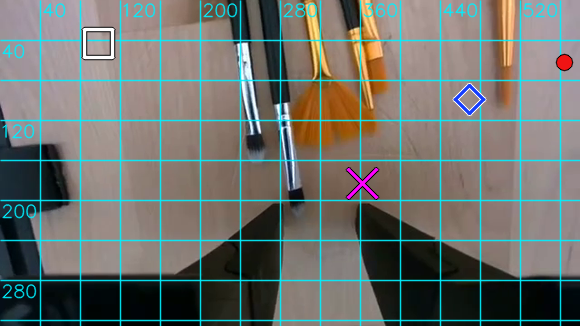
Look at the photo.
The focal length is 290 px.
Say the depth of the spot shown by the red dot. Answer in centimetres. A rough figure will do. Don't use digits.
Nine centimetres.
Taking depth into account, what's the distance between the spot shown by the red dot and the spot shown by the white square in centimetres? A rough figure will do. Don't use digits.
Fifteen centimetres.
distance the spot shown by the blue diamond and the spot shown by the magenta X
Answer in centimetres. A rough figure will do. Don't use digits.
Four centimetres.
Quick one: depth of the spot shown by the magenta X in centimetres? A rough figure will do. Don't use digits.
Ten centimetres.
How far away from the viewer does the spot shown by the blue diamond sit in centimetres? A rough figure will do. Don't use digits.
Nine centimetres.
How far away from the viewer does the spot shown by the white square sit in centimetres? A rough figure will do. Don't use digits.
Ten centimetres.
